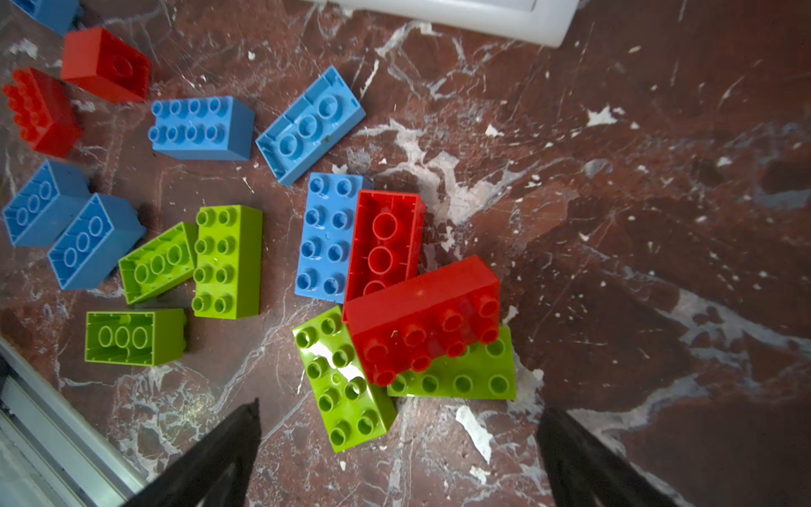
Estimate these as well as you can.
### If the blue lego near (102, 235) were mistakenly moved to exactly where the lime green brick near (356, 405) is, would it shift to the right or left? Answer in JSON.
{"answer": "right"}

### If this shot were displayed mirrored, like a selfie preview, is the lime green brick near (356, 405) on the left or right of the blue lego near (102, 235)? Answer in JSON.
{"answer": "left"}

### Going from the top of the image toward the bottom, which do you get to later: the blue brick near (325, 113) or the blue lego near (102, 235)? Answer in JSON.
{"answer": "the blue lego"}

